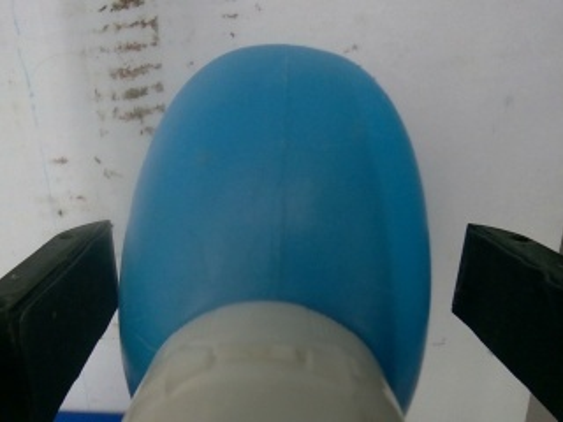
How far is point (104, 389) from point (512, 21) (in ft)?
1.071

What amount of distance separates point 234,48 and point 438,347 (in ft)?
0.709

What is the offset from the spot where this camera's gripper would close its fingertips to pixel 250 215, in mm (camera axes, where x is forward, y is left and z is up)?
(-42, 5, 7)

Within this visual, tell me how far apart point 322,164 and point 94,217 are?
0.190 metres

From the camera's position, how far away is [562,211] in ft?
0.742

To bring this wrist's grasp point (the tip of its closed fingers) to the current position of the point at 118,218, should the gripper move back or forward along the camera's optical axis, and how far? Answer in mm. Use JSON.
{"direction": "forward", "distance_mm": 108}

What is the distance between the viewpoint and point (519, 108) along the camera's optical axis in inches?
8.29

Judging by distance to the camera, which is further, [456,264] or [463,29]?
[456,264]

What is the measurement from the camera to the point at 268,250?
71 mm

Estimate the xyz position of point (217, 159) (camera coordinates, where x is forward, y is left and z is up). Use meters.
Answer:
(0.076, 0.013, 0.010)

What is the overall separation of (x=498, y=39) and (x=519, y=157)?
0.063m

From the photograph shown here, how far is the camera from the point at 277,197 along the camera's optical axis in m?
0.073

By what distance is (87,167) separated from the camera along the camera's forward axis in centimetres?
21.4

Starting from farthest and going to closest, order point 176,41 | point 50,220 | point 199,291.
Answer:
point 50,220 → point 176,41 → point 199,291

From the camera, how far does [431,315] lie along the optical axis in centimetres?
24.2

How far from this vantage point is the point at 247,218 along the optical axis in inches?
2.84

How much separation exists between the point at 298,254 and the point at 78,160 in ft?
0.625

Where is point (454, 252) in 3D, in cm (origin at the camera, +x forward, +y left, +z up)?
(23.1, -10.0, -2.4)

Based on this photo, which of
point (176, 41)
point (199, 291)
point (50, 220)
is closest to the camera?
point (199, 291)

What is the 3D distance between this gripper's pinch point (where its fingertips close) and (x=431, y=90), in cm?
14.1

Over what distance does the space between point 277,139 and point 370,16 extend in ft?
0.507

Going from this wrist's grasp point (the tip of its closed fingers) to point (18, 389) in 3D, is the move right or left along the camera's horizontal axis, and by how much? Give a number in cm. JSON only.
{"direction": "left", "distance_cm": 4.3}

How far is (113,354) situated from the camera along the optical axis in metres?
0.246

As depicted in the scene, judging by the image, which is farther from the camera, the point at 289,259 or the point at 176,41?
the point at 176,41

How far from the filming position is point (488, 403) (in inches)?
10.23

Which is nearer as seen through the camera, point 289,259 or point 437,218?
point 289,259

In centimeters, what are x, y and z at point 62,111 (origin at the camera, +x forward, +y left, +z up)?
(20.5, 12.4, 5.6)
